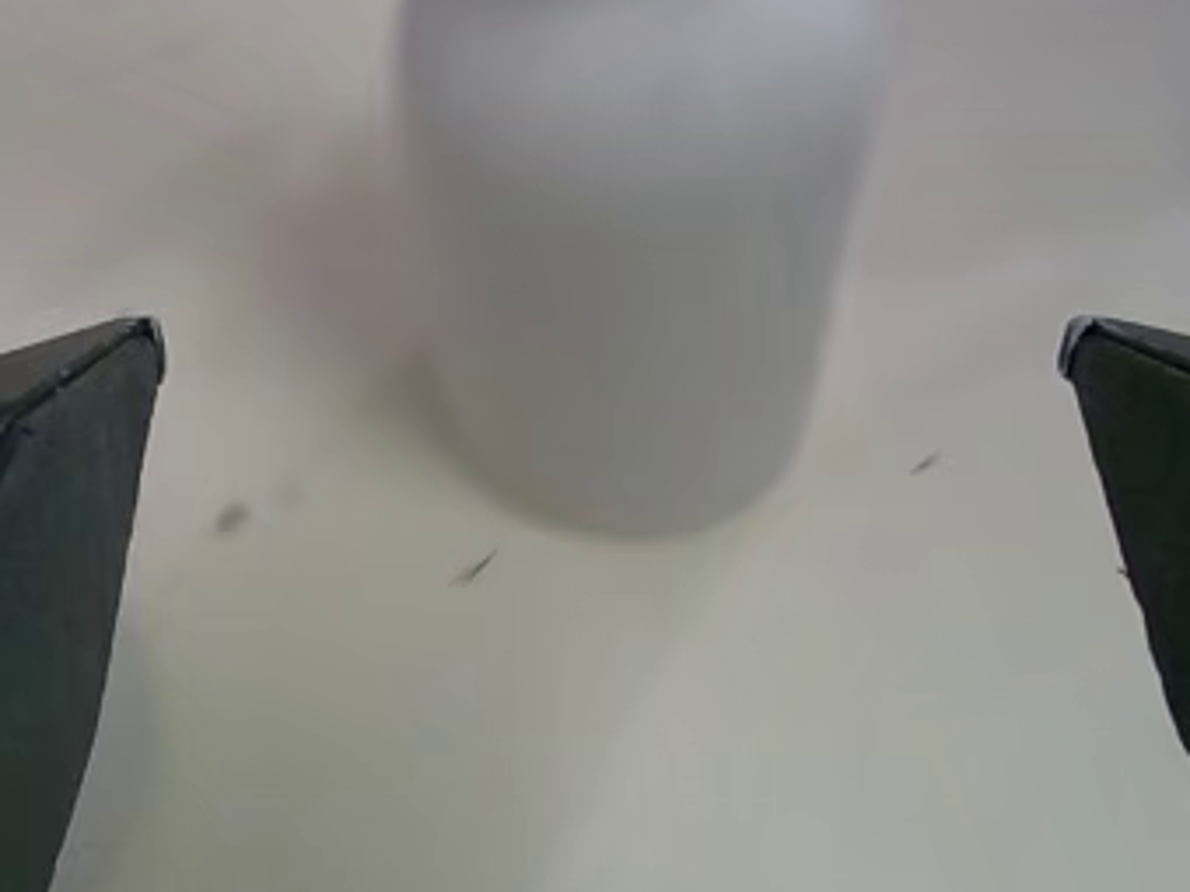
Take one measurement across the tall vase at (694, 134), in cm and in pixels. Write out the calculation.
Real size ≈ 6.7 cm
Opposite edges: (415, 175), (872, 109)
Size in the image = √((872 - 415)² + (175 - 109)²) = 462 px
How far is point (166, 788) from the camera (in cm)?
23.8
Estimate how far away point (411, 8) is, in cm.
20.3
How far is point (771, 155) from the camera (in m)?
0.192
